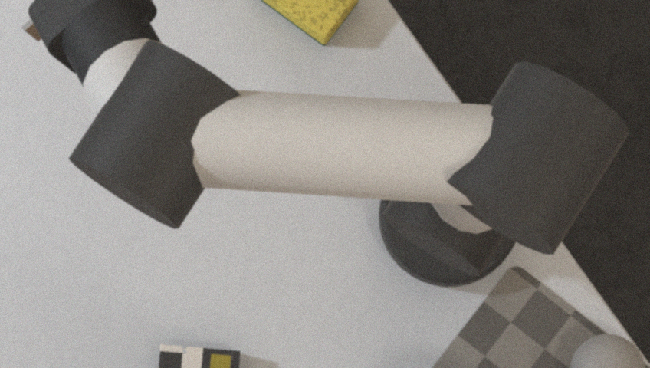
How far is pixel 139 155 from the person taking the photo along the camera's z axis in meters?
1.764

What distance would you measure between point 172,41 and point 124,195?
443 millimetres

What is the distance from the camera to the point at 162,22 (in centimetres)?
223.9

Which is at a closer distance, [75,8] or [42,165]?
[75,8]

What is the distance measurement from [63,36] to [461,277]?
0.490 m

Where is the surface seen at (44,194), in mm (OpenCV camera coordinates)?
(-261, 10, 2210)

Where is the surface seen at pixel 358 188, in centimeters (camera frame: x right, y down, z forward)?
(2.5, 0.4, 177.3)

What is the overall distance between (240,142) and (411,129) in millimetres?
128

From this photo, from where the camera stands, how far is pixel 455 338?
7.222 feet

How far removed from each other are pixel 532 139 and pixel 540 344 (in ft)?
1.672

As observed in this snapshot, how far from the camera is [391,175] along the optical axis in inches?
69.23

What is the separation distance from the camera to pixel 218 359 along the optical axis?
216.5cm

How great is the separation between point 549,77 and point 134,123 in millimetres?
310

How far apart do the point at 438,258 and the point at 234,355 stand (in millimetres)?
214

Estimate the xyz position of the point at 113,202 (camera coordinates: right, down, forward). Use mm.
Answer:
(-196, 17, 2211)

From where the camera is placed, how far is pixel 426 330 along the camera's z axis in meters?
2.204

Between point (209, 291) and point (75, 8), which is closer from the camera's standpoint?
point (75, 8)

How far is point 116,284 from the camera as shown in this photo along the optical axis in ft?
7.218

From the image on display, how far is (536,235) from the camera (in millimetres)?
1739

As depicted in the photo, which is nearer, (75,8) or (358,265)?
(75,8)

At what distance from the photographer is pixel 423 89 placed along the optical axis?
2238mm
